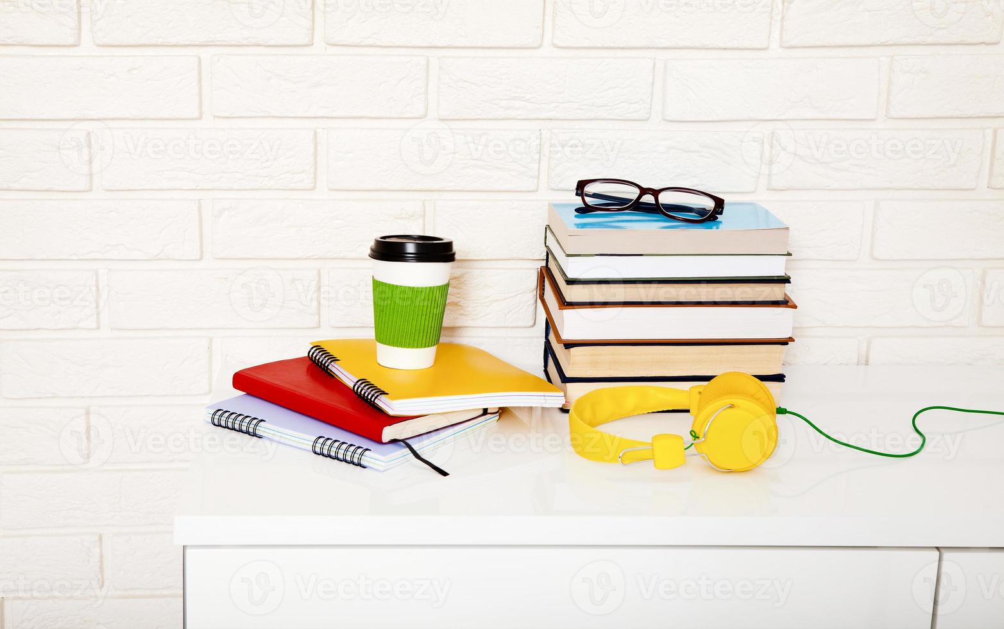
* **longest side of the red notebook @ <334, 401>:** 0.2 metres
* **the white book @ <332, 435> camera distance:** 1.2 metres
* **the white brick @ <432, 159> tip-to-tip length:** 0.2 metres
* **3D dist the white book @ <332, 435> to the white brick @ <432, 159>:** 0.4 metres
